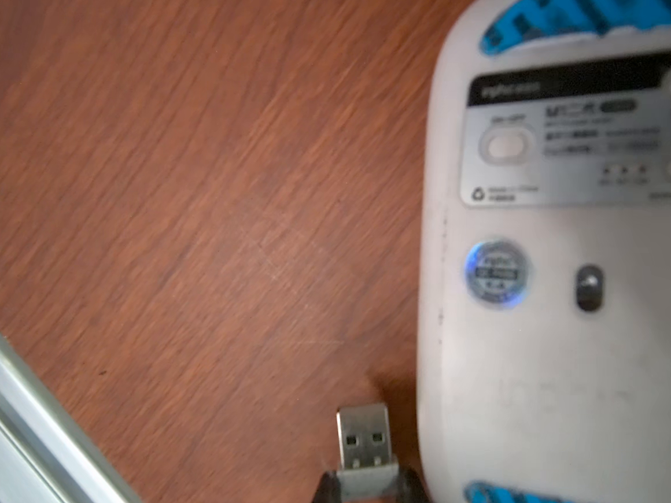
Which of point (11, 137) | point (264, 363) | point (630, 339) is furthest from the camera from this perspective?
point (11, 137)

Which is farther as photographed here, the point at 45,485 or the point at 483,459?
the point at 45,485

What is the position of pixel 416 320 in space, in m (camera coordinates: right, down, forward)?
(0.022, 0.017, 0.100)

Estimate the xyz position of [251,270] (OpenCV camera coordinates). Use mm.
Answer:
(-23, 5, 113)

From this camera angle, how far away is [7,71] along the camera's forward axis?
0.133 m

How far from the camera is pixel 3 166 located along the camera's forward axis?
0.135m

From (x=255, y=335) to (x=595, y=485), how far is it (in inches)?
3.41

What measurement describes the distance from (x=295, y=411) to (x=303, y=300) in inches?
1.19

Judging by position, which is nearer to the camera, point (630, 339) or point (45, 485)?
point (630, 339)

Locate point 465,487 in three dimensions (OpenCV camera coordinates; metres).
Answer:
(0.024, 0.040, 0.067)

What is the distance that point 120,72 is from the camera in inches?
4.80

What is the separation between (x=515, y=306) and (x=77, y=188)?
0.128m

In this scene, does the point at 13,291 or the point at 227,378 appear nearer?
the point at 227,378

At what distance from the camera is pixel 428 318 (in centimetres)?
7.5

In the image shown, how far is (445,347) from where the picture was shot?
71 mm

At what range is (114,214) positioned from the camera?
125 millimetres

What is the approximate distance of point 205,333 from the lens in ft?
0.387

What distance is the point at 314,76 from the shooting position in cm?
10.5

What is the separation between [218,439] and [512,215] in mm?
102

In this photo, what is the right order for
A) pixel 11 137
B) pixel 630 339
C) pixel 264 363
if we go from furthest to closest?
pixel 11 137
pixel 264 363
pixel 630 339

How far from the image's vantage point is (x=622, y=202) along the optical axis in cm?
6.3

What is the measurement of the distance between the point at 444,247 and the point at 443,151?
1.8cm

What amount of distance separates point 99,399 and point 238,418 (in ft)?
0.158
